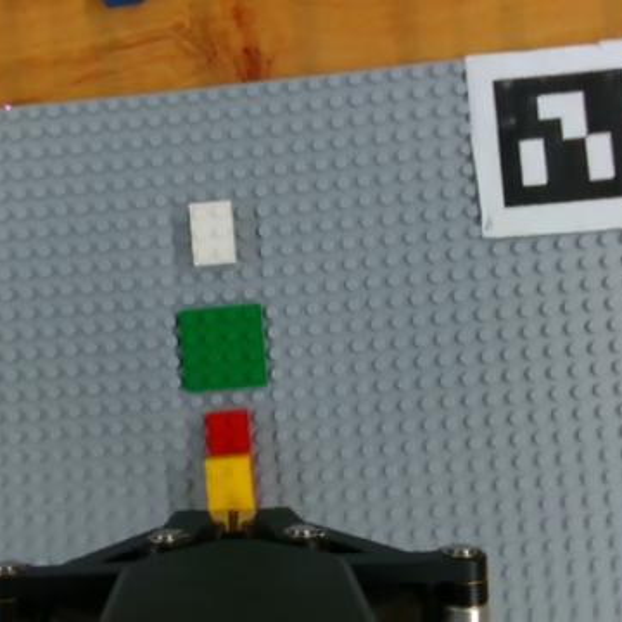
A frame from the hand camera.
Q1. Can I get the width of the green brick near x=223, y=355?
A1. 31 mm

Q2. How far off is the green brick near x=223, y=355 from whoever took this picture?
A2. 297 mm

